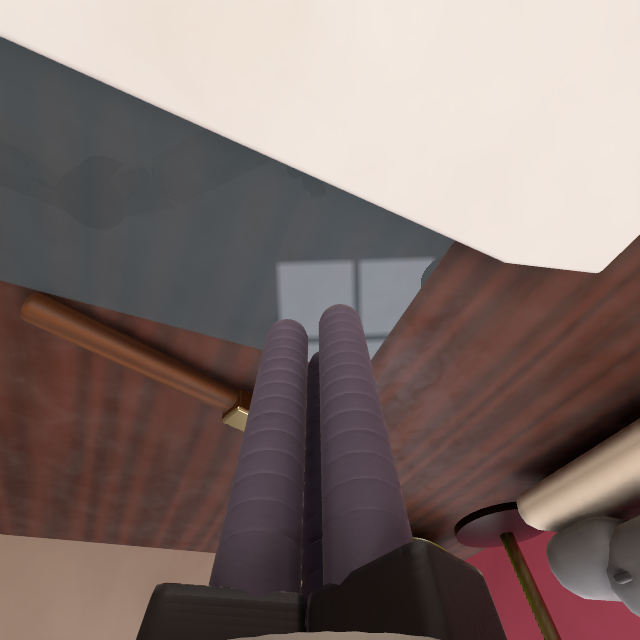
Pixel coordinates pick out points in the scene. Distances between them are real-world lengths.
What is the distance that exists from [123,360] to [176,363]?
0.04m

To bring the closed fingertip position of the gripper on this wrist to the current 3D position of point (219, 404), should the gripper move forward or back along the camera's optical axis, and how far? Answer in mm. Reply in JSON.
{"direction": "forward", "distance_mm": 206}

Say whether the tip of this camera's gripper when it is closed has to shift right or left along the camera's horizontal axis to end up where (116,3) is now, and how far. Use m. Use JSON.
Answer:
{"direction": "left", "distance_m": 0.097}

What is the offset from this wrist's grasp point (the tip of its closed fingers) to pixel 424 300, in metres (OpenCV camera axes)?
(0.098, -0.024, 0.164)

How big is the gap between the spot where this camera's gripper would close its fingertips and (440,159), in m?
0.14

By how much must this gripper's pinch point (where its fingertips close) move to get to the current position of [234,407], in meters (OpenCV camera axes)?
(-0.088, 0.085, 0.203)

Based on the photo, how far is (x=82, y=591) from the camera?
1.56 metres

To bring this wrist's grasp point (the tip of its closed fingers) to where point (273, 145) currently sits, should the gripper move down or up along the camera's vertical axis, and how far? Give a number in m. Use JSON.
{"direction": "up", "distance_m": 0.109}

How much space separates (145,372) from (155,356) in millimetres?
19

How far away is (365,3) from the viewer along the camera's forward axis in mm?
158

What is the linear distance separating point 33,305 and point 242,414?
0.666 feet

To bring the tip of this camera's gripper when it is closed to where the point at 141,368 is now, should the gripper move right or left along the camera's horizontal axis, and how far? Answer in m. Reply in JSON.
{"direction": "left", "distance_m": 0.168}

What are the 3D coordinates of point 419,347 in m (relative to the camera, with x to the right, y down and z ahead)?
(0.103, 0.029, 0.341)

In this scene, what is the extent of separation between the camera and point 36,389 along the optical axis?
35.1 centimetres

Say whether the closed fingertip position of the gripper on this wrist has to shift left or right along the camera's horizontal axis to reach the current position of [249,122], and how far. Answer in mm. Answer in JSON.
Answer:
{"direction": "left", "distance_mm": 39}

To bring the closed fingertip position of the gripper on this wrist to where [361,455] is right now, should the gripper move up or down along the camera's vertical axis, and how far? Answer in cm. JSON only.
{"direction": "down", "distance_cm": 2.2}

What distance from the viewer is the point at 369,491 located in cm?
6.2

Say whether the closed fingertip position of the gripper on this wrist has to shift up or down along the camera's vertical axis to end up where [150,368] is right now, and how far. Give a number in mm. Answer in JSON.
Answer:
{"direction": "down", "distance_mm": 40}

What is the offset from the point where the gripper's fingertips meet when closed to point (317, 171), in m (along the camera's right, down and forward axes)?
(-0.001, -0.097, 0.061)

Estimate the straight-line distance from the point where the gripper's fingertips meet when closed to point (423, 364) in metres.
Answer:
0.25
